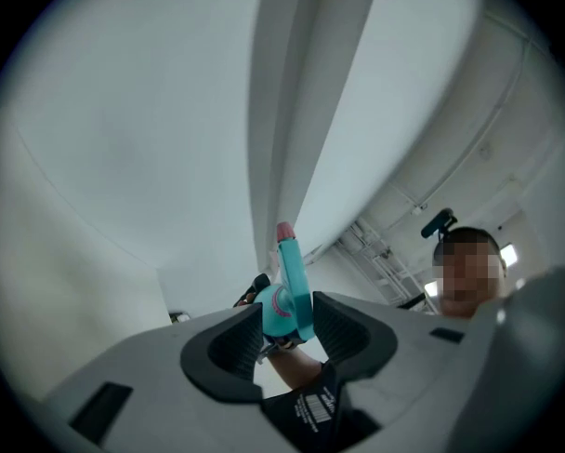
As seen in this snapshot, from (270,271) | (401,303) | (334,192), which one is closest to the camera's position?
(334,192)

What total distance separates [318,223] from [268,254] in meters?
0.657

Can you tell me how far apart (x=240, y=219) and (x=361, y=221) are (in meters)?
2.098

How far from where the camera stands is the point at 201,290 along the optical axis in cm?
106.3

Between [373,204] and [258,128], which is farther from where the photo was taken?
[373,204]

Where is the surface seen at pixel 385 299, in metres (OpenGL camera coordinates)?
(2.092, -1.516, -2.291)

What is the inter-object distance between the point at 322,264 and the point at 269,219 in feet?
7.037

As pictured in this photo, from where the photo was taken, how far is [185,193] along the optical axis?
395mm

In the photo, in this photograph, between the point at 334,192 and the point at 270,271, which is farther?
the point at 270,271

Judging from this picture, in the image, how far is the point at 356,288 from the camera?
241.5 cm

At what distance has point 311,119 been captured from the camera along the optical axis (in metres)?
0.331

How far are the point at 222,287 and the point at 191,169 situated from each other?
4.359ft

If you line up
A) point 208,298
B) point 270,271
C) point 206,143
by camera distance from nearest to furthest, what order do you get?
point 206,143 < point 208,298 < point 270,271

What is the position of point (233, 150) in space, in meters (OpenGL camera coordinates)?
(-0.151, 0.234, -0.388)

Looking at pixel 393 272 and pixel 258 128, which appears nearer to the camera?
pixel 258 128

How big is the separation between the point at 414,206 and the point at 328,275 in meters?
1.848

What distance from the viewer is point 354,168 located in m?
0.590

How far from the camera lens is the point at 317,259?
2.663m

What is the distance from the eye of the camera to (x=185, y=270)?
70.7 centimetres

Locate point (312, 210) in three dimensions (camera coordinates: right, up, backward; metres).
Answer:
(0.151, 0.079, -0.690)

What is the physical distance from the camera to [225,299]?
1686 millimetres

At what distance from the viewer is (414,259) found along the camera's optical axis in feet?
5.648

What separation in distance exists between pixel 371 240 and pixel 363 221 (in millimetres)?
342
